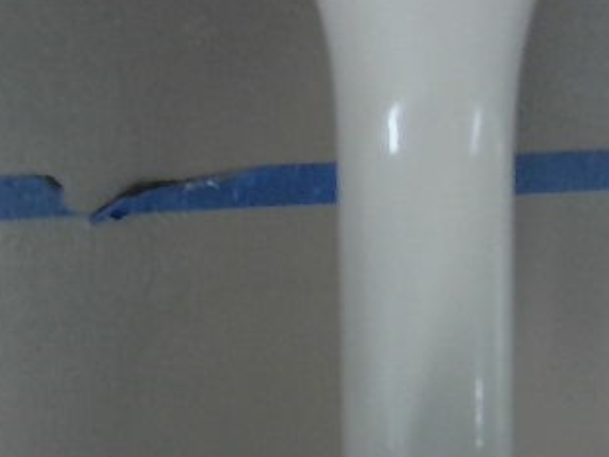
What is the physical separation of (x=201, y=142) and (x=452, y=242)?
0.289ft

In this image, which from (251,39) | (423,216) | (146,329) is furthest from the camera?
(146,329)

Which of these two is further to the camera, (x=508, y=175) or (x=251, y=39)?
(x=251, y=39)

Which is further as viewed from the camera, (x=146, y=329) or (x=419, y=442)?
(x=146, y=329)

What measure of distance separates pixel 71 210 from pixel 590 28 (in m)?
0.116

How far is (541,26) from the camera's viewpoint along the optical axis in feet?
0.615

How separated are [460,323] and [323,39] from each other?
86 mm

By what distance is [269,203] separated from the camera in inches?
7.84

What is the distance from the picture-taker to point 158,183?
19.5 centimetres

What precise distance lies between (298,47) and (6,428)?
4.54 inches

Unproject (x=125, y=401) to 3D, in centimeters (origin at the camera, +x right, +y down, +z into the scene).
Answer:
(-4.3, 4.2, 21.9)

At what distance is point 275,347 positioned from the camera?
0.216m

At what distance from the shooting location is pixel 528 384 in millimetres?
228

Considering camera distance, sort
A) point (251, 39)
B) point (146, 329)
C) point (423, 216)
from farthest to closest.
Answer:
point (146, 329) → point (251, 39) → point (423, 216)

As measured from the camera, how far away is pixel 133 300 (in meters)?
0.206

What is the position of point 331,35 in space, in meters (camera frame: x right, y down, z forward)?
(0.004, -0.025, 0.121)

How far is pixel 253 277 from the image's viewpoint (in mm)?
207

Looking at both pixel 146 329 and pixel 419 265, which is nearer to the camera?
pixel 419 265

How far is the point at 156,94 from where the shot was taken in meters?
0.186

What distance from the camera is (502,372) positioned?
121 millimetres

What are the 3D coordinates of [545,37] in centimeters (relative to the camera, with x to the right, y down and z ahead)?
(5.0, -4.0, 18.8)

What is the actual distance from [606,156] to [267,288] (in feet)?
0.270

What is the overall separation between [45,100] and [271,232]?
0.178 ft
